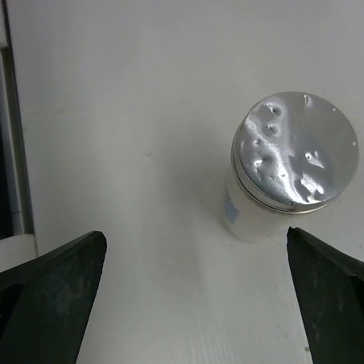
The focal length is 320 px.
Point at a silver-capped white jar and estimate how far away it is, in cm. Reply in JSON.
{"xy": [291, 164], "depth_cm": 14.3}
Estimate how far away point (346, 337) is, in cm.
8.8
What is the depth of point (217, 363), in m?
0.257
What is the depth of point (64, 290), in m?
0.108
